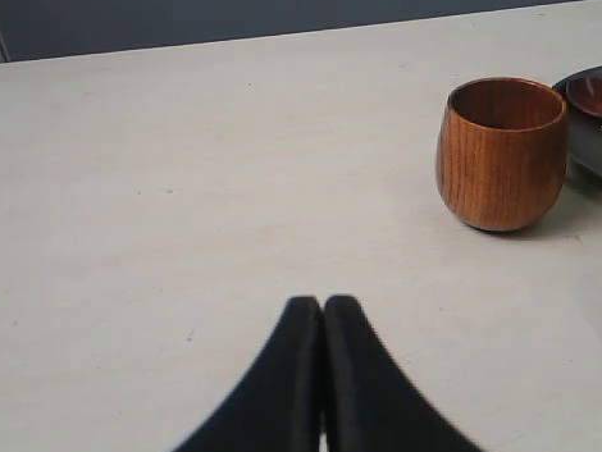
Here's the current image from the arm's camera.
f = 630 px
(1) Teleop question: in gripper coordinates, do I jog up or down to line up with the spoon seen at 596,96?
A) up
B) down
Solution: B
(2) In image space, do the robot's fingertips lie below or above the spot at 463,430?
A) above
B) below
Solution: A
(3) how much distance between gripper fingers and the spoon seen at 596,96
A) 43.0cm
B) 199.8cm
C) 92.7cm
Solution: A
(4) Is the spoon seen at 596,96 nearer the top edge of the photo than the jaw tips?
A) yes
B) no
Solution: A
